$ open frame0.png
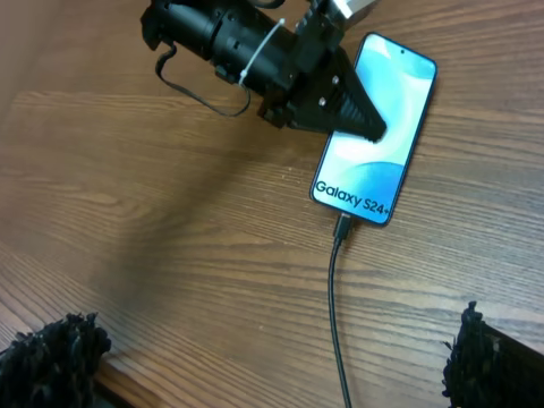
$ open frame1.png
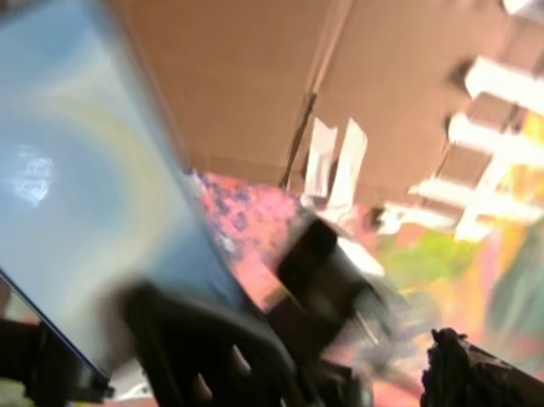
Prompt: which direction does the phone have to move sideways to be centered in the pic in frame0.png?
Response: left

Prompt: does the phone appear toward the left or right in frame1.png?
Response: left

